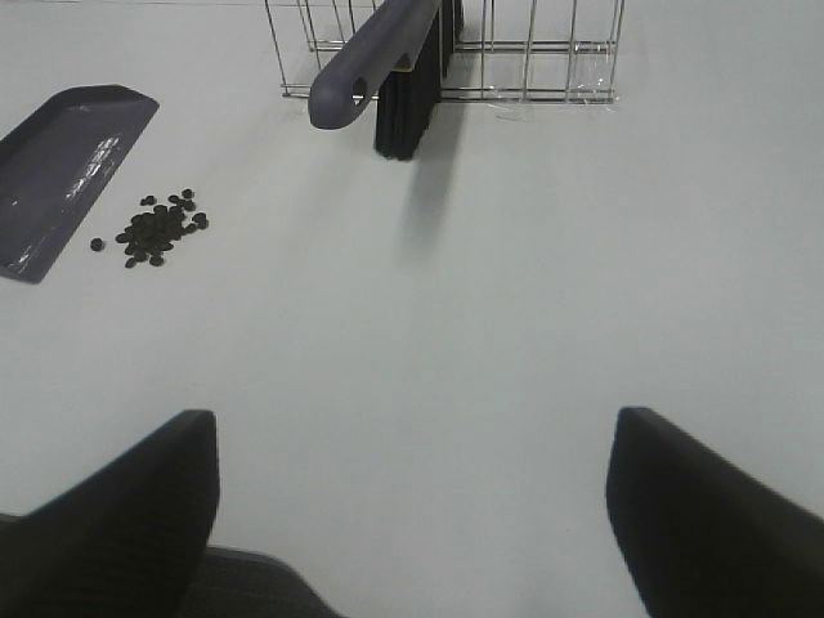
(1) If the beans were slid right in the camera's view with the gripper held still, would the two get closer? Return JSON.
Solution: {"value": "yes"}
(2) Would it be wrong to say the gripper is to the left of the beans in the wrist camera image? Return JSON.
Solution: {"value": "yes"}
